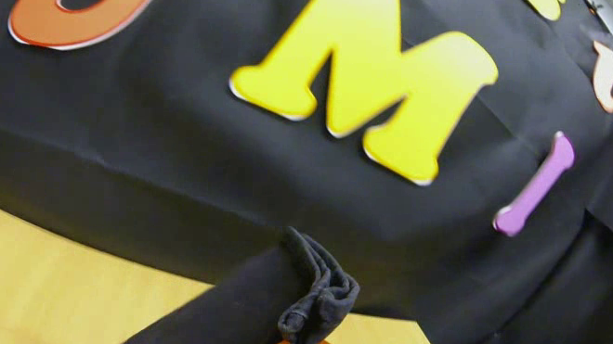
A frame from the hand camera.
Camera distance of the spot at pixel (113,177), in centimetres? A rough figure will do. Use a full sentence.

The spot at pixel (113,177) has a depth from the camera of 35 cm.

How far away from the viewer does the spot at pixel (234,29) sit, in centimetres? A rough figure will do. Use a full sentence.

Measured from the camera, the spot at pixel (234,29) is 32 cm away.

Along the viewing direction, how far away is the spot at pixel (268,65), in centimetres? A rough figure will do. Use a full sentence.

In this image, the depth of the spot at pixel (268,65) is roughly 35 cm.

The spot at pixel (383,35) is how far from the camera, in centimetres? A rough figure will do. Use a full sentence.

In this image, the depth of the spot at pixel (383,35) is roughly 35 cm.

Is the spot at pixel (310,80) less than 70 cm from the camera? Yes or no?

Yes.

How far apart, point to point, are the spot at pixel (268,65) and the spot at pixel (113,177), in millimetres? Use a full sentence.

The vector from the spot at pixel (268,65) to the spot at pixel (113,177) has a length of 265 mm.

